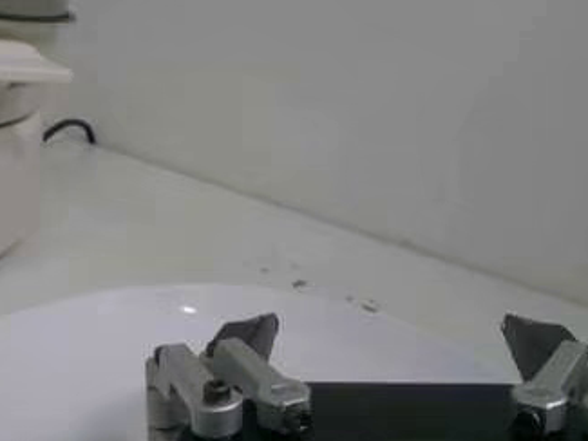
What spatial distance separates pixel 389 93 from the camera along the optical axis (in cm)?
53.4

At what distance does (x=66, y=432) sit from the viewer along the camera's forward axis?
0.812 feet

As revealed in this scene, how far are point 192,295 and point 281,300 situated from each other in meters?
0.050

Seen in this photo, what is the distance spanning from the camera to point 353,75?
0.543m

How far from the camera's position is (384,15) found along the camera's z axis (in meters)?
0.521

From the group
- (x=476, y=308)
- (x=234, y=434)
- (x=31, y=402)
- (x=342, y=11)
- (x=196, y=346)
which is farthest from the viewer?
(x=342, y=11)

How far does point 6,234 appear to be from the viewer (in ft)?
1.196

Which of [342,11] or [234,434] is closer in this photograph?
[234,434]

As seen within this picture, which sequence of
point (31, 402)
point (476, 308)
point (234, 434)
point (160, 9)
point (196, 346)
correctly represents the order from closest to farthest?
point (234, 434) → point (31, 402) → point (196, 346) → point (476, 308) → point (160, 9)

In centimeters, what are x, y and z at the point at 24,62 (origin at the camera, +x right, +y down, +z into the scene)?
(-12.4, -7.4, 29.1)

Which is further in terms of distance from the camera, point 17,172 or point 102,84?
point 102,84

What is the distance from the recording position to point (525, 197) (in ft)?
1.664

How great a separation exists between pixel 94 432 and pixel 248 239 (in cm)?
25.9

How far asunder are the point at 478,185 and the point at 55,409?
387mm

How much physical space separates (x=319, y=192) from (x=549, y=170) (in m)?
0.215

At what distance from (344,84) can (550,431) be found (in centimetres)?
44.3

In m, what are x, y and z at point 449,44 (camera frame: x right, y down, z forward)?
(0.135, -0.153, 0.502)

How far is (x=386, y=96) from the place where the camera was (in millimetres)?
536

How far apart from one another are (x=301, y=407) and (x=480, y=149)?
0.417m

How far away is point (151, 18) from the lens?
610 millimetres

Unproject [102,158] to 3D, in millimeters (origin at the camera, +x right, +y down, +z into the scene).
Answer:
(-189, -63, 622)

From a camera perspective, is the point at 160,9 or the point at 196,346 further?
the point at 160,9

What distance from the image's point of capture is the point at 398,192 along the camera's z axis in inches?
21.73
